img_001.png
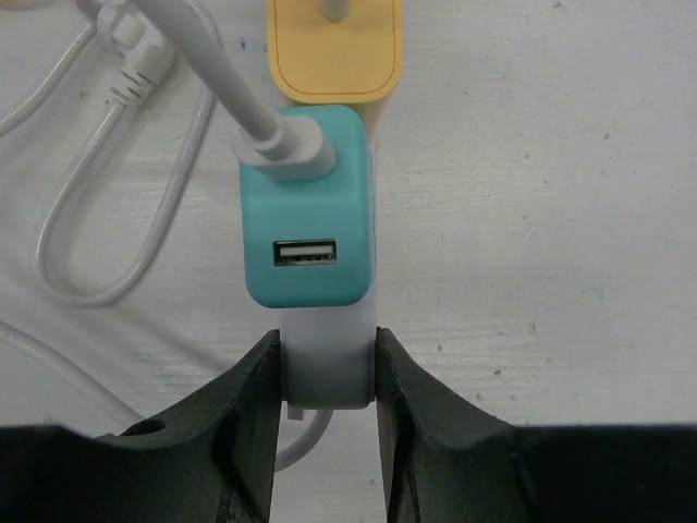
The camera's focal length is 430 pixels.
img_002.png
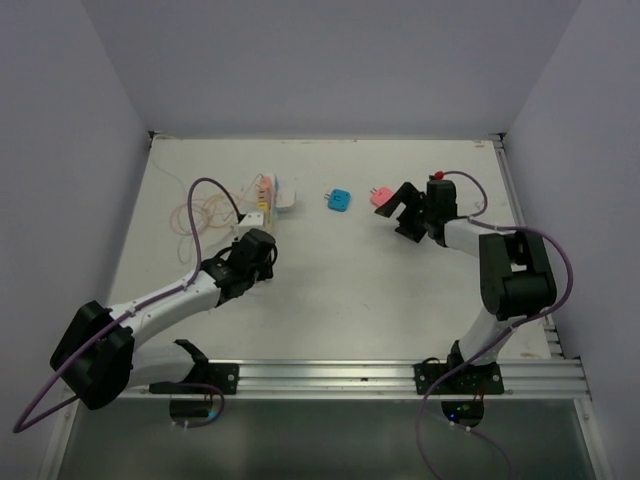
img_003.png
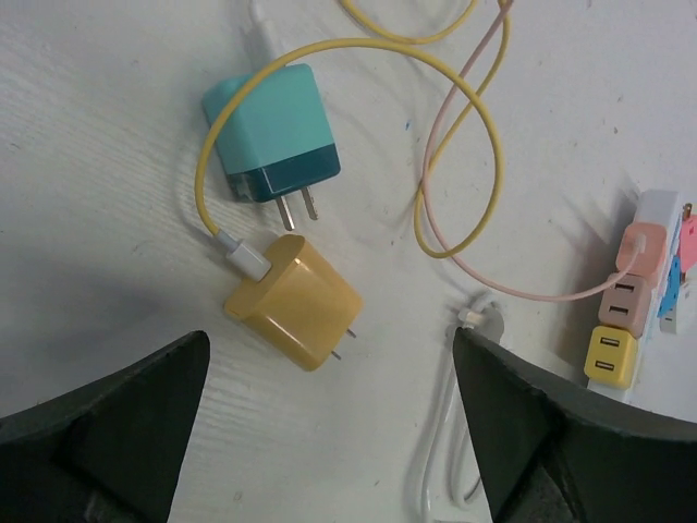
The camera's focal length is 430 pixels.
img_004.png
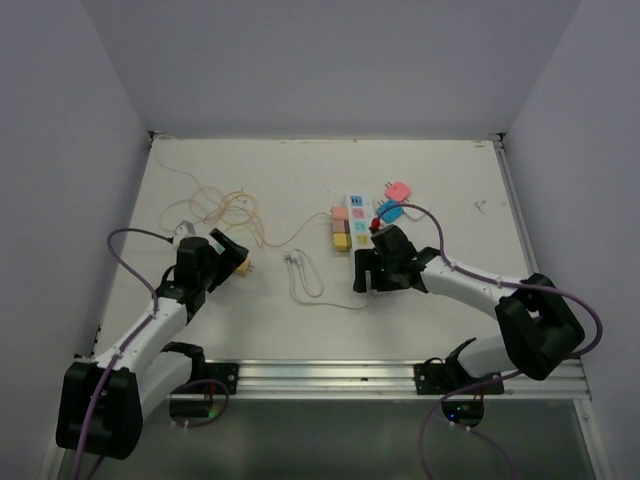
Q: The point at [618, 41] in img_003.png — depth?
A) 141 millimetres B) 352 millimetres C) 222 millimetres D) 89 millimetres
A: B) 352 millimetres
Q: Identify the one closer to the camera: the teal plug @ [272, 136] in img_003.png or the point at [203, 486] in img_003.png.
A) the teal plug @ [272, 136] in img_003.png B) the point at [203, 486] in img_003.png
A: A) the teal plug @ [272, 136] in img_003.png
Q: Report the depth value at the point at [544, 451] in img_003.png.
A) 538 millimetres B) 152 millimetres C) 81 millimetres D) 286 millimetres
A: C) 81 millimetres
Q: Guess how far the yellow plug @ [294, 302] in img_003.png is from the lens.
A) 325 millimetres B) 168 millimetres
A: B) 168 millimetres
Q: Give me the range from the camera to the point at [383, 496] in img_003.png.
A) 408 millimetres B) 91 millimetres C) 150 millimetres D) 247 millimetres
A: D) 247 millimetres
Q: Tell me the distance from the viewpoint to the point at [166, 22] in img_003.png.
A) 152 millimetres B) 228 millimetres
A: A) 152 millimetres
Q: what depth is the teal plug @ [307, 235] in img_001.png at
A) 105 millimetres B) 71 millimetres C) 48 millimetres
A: A) 105 millimetres
